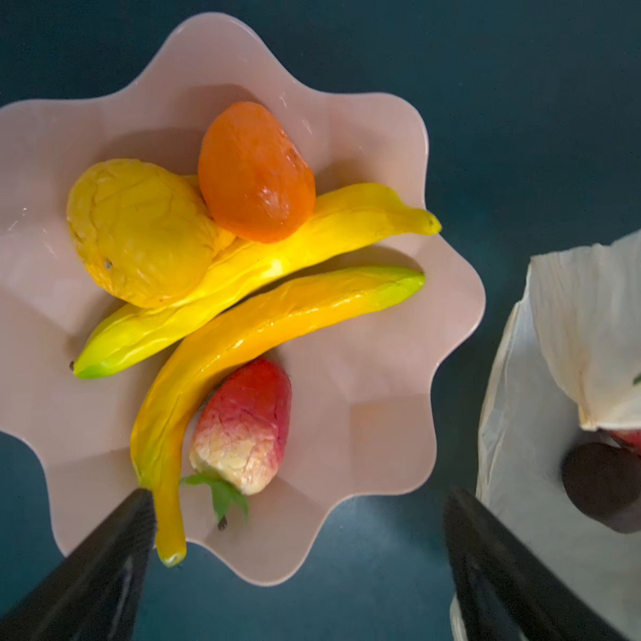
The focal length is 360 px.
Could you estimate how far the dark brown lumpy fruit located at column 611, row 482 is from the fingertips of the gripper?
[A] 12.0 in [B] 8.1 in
A
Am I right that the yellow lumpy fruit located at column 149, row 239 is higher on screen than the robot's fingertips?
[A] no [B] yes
B
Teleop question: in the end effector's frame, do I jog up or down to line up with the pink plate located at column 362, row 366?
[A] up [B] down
B
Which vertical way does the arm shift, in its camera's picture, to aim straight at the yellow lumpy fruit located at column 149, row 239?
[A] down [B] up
B
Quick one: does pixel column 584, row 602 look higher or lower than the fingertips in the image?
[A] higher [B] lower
B
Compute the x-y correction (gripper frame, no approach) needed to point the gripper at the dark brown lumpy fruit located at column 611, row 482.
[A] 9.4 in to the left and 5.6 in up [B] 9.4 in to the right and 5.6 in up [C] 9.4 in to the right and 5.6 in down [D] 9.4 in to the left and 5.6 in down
C
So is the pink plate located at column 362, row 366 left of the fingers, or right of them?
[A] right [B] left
A
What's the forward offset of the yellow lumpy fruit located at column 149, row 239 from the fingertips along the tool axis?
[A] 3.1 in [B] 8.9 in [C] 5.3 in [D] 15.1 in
A
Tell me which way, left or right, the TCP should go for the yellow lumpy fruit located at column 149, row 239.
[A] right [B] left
B
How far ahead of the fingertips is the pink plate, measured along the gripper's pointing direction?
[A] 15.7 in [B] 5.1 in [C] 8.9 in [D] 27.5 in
B
